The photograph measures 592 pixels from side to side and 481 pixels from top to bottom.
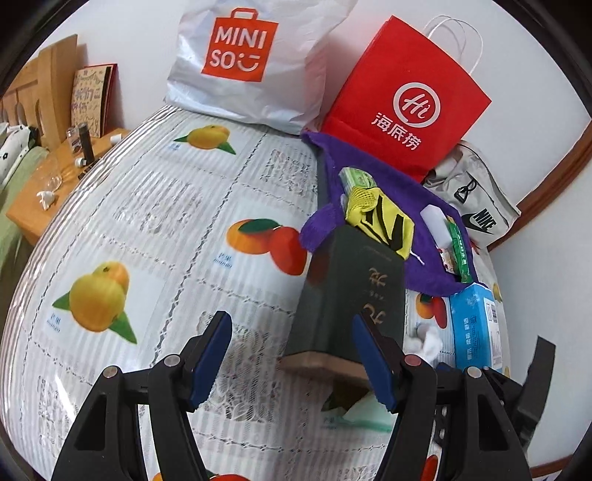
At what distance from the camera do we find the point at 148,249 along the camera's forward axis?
17.0 centimetres

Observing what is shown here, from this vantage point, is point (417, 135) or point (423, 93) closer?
point (423, 93)

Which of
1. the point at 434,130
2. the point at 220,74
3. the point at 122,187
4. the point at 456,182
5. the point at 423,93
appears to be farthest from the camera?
the point at 456,182

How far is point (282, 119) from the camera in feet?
0.95

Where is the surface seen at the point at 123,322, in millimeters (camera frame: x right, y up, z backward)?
(-130, -50, -135)

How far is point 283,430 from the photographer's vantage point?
0.14 meters

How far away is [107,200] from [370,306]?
263 millimetres

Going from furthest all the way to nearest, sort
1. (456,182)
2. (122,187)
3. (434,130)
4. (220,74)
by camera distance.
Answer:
(456,182) > (434,130) > (220,74) > (122,187)

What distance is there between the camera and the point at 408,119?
0.966ft

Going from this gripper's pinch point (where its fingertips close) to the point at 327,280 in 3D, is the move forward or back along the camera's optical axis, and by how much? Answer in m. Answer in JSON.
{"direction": "forward", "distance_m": 0.028}

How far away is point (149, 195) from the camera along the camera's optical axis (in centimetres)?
19.3

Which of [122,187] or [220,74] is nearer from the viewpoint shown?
[122,187]

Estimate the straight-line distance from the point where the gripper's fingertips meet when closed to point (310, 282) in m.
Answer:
0.07

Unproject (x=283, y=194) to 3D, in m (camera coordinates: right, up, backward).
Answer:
(-0.010, 0.073, -0.261)

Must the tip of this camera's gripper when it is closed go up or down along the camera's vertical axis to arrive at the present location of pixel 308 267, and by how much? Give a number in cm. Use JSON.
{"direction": "up", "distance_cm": 2.5}

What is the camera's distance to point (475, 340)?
0.23 metres

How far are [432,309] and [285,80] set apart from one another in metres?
0.37

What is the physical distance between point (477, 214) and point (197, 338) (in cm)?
57.0

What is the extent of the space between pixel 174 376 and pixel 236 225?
0.17 metres

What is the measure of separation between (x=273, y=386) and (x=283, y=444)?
5.3 centimetres

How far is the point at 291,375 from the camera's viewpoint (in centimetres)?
16.9

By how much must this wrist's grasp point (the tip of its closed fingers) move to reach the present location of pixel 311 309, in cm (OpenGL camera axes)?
(1.4, -0.2, -2.8)

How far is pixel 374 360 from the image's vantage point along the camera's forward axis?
0.08 metres

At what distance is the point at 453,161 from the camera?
14.22 inches

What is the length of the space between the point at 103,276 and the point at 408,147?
46.8cm

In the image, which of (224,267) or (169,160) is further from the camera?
(169,160)

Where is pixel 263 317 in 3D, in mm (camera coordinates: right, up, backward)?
(-24, -50, -185)
